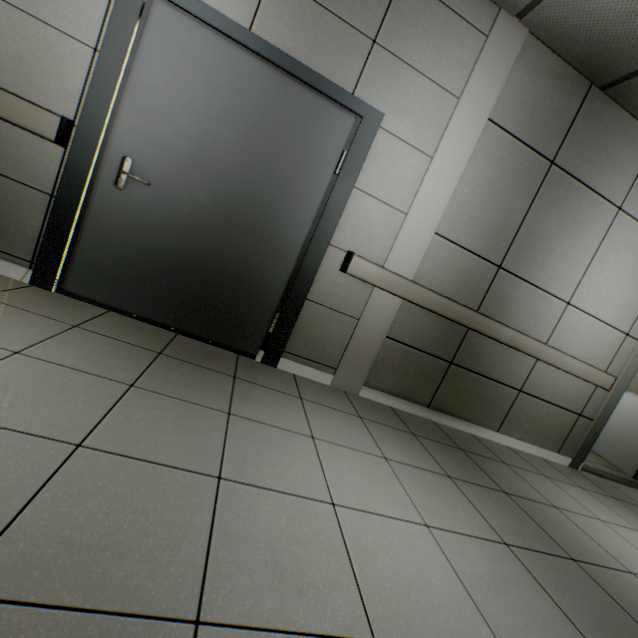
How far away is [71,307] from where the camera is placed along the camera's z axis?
7.13ft

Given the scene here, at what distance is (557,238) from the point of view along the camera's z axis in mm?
3027

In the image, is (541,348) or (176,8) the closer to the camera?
(176,8)

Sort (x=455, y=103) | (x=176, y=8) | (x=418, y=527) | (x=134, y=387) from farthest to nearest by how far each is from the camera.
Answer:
(x=455, y=103) → (x=176, y=8) → (x=134, y=387) → (x=418, y=527)

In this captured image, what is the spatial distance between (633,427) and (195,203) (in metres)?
6.52

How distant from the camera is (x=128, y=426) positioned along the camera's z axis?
4.29 ft

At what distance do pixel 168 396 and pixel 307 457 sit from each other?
78cm

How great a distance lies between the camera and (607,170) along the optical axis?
9.75 ft

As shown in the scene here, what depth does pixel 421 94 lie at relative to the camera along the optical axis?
98.4 inches

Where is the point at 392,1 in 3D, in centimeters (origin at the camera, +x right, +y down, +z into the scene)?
(53, -231, 232)

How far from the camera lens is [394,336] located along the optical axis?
2922 mm

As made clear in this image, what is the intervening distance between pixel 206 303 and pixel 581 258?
355cm

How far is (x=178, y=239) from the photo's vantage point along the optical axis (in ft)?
7.80

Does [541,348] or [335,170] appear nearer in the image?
[335,170]

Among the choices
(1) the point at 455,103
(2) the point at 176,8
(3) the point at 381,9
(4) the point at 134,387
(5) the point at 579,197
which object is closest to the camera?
(4) the point at 134,387

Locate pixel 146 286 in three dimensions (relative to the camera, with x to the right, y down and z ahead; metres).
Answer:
(-1.30, -0.24, 2.40)

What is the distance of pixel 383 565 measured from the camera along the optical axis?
117cm

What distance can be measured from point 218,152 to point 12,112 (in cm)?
125

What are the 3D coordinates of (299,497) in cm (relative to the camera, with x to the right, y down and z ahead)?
(-8, 74, 133)

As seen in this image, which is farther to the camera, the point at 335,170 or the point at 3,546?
the point at 335,170

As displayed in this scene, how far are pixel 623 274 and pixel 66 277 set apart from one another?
5.03m

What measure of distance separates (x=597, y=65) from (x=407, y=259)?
2135 millimetres

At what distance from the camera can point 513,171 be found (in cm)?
279
